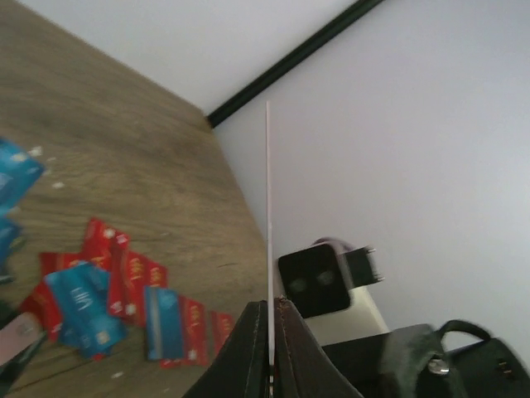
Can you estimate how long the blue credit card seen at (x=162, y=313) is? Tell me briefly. Roughly 0.083 m.
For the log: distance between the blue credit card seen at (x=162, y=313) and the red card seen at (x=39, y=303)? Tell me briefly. Best guess: 0.139 m.
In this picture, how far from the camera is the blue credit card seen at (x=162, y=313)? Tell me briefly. 0.390 m or so.
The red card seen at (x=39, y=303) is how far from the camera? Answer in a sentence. I'd estimate 0.281 m.
